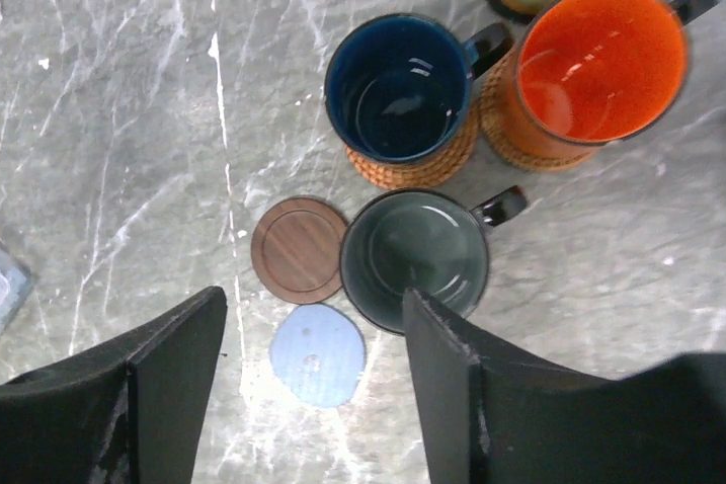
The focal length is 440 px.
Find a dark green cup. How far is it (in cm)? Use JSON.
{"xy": [413, 247], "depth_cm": 33.8}
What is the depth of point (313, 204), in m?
0.367
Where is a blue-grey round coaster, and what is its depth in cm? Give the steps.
Position in the image: (318, 344)
Opposite edges: (298, 397), (340, 313)
Size in pixels = √((340 - 298)² + (397 - 313)²) = 94 px
Actual size ≈ 8.6 cm
Distance = focal length · actual size / size in pixels = 440 · 8.6 / 94 = 40.3 cm
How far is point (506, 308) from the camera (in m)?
0.345
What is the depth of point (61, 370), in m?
0.080
